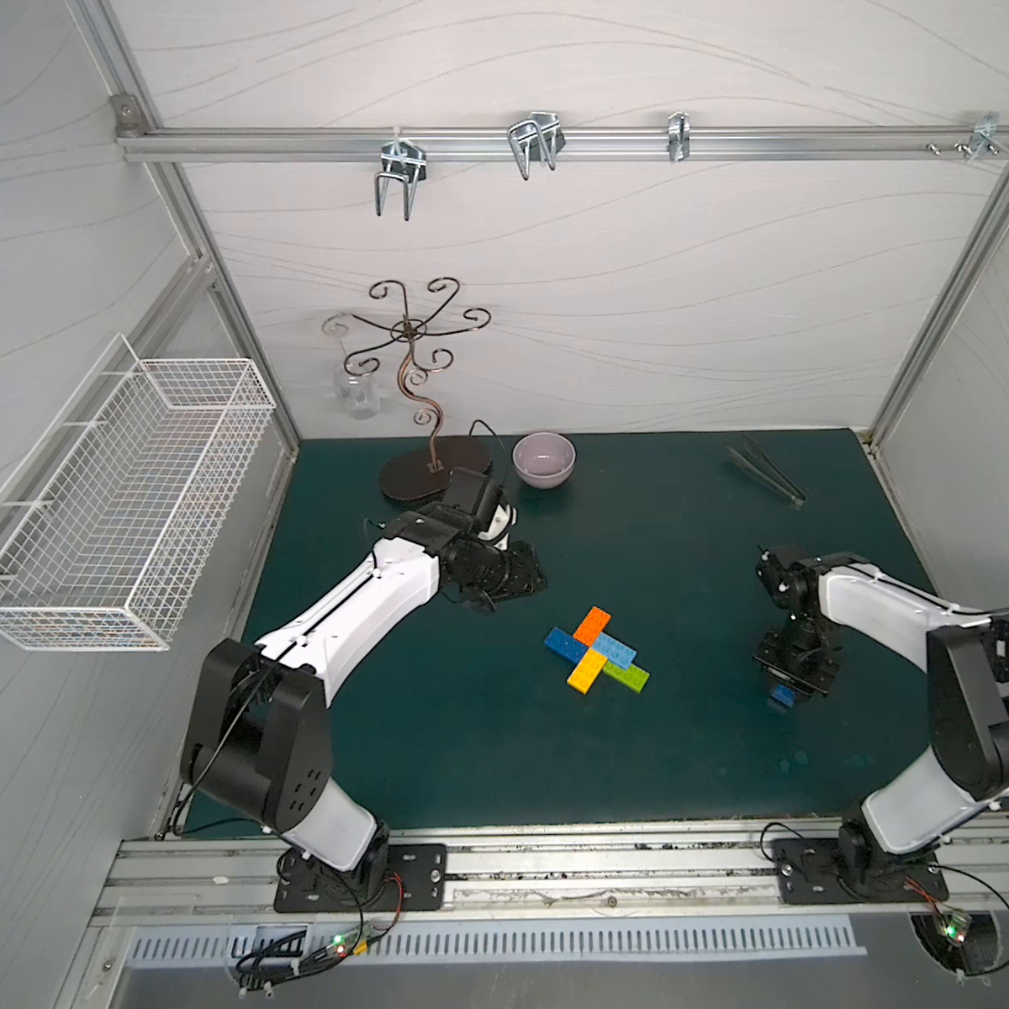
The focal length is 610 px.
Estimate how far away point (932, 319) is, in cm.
105.1
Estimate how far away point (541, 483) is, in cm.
112.4
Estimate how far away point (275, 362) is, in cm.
111.8
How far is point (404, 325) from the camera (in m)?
0.94
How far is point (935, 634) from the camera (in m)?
0.50
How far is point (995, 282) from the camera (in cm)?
95.1
